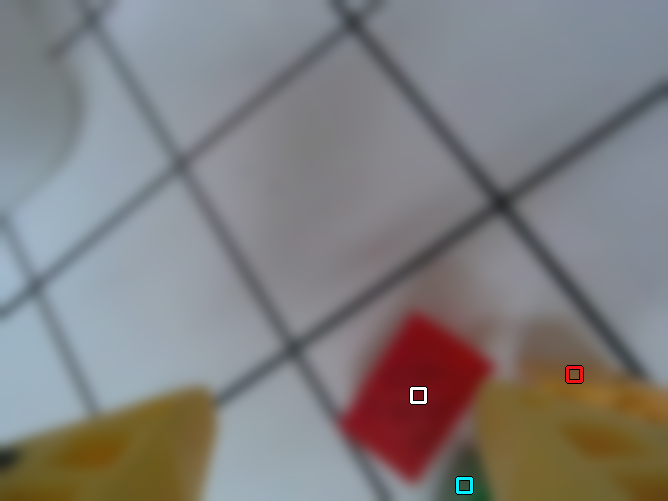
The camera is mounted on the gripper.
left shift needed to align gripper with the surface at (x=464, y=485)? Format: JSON {"result": false}
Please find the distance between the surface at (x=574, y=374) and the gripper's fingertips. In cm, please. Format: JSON {"result_cm": 8.2}
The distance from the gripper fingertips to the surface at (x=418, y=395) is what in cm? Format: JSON {"result_cm": 5.0}
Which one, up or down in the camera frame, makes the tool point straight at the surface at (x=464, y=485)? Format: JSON {"result": "down"}
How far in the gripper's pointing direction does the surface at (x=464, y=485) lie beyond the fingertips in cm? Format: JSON {"result_cm": 1.7}
